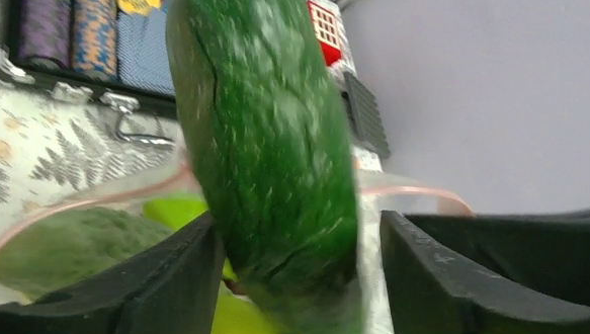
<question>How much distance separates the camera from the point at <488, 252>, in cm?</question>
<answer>Around 16.8 cm</answer>
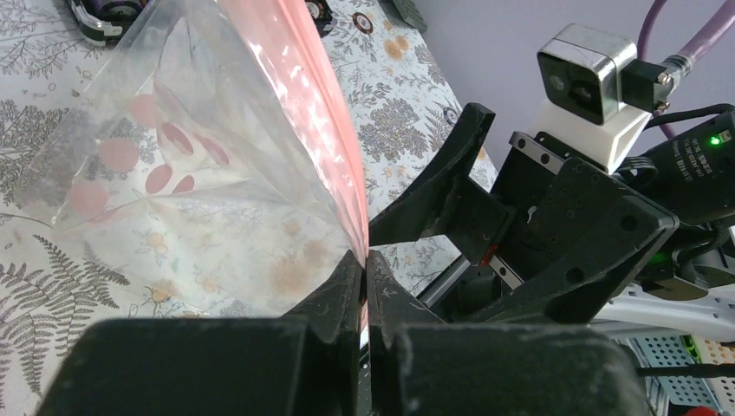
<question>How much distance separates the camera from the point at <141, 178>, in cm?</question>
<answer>Around 32.9 cm</answer>
